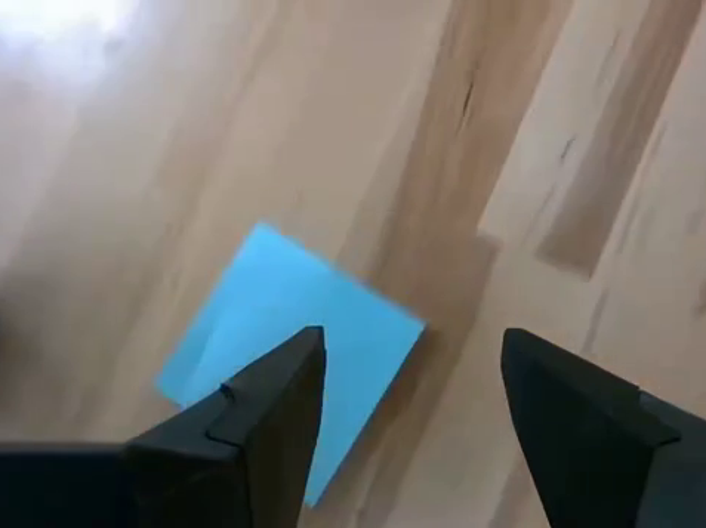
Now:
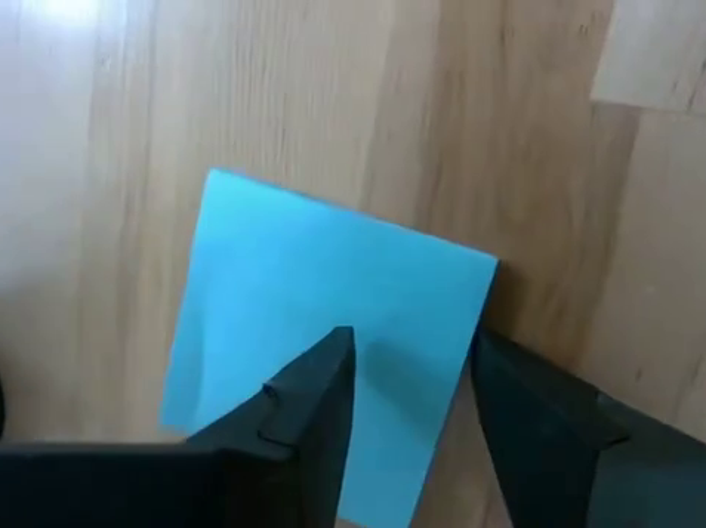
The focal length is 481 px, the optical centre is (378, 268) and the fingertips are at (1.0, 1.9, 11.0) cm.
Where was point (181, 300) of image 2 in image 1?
[198, 308]
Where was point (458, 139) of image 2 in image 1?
[404, 236]
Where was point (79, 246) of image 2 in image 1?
[117, 252]
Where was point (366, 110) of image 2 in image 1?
[352, 208]
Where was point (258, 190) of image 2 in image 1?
[286, 243]
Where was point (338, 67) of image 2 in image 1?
[340, 180]
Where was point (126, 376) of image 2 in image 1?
[120, 356]
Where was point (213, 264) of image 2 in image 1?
[236, 287]
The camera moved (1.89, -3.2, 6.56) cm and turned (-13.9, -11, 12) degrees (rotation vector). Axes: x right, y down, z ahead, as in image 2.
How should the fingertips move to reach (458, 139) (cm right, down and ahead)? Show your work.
Same point in image 1: (404, 236)
Lens distortion: small
With the camera's turn undone = (404, 236) rotated by (13.9, 11, -12) degrees = (481, 97)
Parallax in y = 97 - 139 = -42 px
Pixels from centre = 97 - 268 = -171 px
Depth = (focal length * move down - pixels from centre * move ahead) / parallax = (481 * (-3.2) - (-171) * 6.56) / (-42) = (-1539.2 - (-1121.76)) / (-42) = -417.44 / (-42) = 9.9 cm
Right of the camera = (x - centre x) * depth / focal length = (458 - 378) * 9.9 / 481 = 1.6 cm
Down from the camera = (y - centre y) * depth / focal length = (139 - 268) * 9.9 / 481 = -2.7 cm
From the fingertips = (right, down, depth) - fingertips = (1.6, -2.7, 9.9) - (1.0, 1.9, 11.0) = (0.6, -4.6, -1.1) cm
If I closed now, would that point be between the fingertips? no
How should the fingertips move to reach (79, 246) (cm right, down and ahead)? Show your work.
Same point in image 1: (117, 252)
Lens distortion: small
With the camera's turn undone = (117, 252) rotated by (13.9, 11, -12) degrees = (212, 182)
Parallax in x = 212 - 79 = 133 px
Pixels from centre = 212 - 378 = -166 px
Depth = (focal length * move right - pixels from centre * move ahead) / parallax = (481 * 1.89 - (-166) * 6.56) / 133 = (909.09 - (-1088.96)) / 133 = 1998.05 / 133 = 15.0 cm
Right of the camera ≈ -9.5 cm
Down from the camera ≈ -0.7 cm
From the fingertips = (right, down, depth) - fingertips = (-9.5, -0.7, 15.0) - (1.0, 1.9, 11.0) = (-10.5, -2.6, 4.0) cm
If I closed now, would that point be between the fingertips? no
